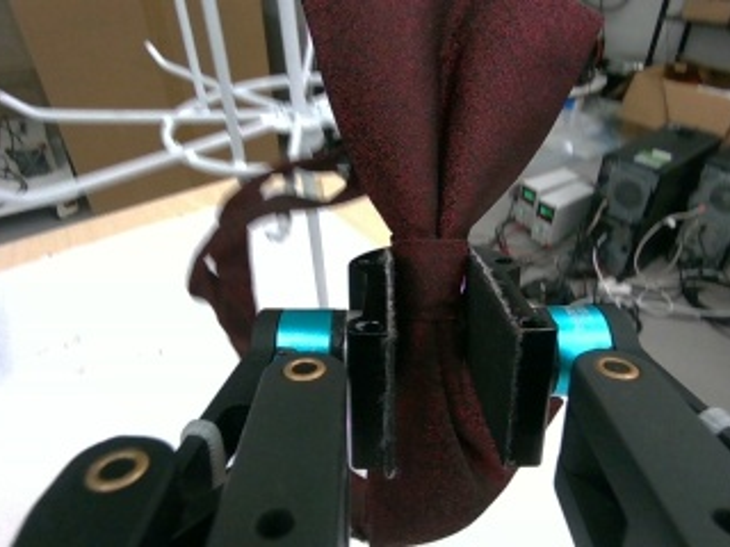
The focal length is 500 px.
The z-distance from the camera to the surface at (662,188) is 1325 millimeters.
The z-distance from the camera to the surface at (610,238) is 1470 millimeters.
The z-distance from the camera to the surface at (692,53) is 2668 millimeters.
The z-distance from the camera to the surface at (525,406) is 79 millimeters.
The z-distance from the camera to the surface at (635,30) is 2867 millimeters.
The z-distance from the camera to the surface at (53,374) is 359 millimeters.
